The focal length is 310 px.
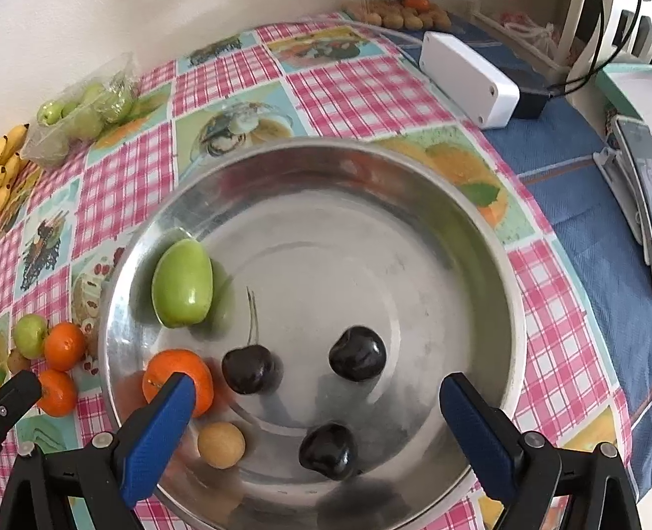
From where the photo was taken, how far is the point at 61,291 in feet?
0.645

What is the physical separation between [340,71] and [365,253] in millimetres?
211

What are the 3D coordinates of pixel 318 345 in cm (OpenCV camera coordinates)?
(-0.4, 4.4, 16.4)

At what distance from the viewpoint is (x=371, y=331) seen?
0.144 metres

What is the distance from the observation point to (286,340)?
0.166 meters

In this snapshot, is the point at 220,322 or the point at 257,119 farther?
the point at 257,119

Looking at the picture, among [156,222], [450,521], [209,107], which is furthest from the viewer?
[209,107]

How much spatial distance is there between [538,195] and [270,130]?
224 mm

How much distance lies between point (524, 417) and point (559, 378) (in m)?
0.035

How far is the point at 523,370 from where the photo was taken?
0.376ft

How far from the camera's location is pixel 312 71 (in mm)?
271

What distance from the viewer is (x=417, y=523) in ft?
0.301

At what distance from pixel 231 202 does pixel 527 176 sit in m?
0.227

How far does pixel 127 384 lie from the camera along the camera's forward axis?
0.140 metres

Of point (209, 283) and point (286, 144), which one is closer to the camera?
point (209, 283)

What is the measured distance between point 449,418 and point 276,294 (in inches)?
4.63

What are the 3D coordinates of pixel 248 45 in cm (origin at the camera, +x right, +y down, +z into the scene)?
(-10.0, -30.0, 32.6)

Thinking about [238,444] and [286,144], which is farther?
[286,144]

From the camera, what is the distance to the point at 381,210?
187 millimetres

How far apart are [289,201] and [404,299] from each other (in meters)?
0.097

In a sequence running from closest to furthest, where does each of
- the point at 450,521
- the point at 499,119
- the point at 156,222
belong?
the point at 450,521 < the point at 156,222 < the point at 499,119

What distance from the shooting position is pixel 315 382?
0.155m

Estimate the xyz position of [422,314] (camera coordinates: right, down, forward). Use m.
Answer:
(0.054, 0.027, 0.164)
